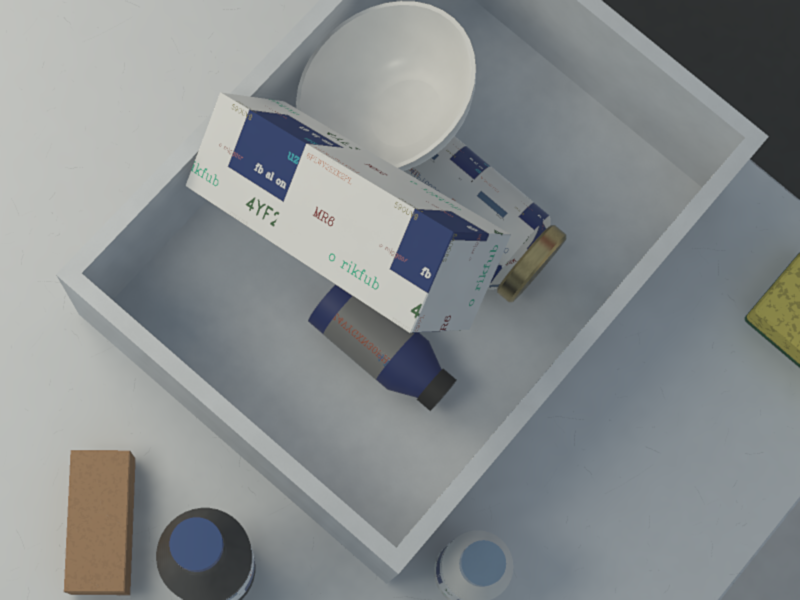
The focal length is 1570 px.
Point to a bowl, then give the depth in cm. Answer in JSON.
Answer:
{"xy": [392, 81], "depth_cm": 114.4}

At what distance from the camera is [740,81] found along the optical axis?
169.4 cm

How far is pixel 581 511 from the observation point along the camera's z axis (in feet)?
3.778

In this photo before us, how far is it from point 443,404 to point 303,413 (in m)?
0.103

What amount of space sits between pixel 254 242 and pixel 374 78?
0.152m

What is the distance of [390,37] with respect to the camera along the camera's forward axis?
1.136m

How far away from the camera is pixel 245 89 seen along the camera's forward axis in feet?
3.546

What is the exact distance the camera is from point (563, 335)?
3.864 ft

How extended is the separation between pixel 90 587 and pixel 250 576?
4.58 inches

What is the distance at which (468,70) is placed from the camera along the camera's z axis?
43.12 inches

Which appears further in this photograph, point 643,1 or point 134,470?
point 643,1

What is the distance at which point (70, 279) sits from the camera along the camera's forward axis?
1042mm

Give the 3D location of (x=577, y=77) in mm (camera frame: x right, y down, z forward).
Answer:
(137, -172, 1214)

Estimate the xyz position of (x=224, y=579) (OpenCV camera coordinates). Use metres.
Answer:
(-0.108, 0.172, 0.964)

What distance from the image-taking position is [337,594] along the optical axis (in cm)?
112.5

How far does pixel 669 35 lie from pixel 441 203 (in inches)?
31.55

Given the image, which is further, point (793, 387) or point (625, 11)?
point (625, 11)

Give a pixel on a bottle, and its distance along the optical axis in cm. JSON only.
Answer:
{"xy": [206, 556], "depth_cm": 89.7}

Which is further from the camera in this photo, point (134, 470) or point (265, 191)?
point (134, 470)
